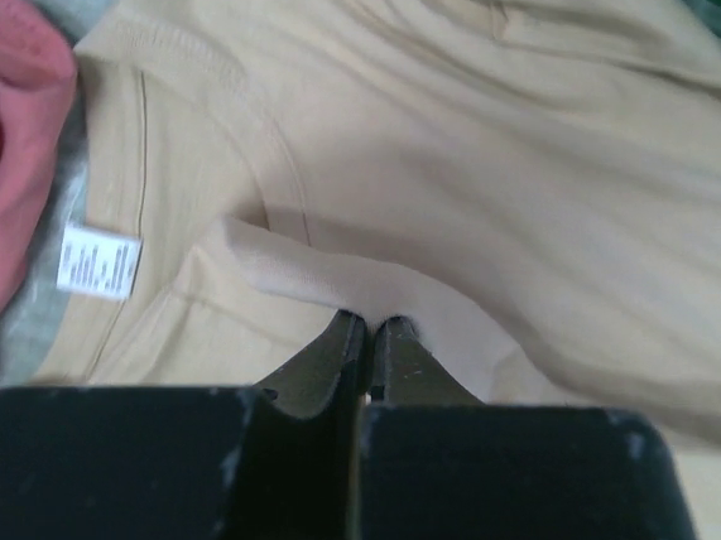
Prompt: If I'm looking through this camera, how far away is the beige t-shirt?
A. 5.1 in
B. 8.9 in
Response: B.

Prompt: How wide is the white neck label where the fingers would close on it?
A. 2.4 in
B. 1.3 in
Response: B.

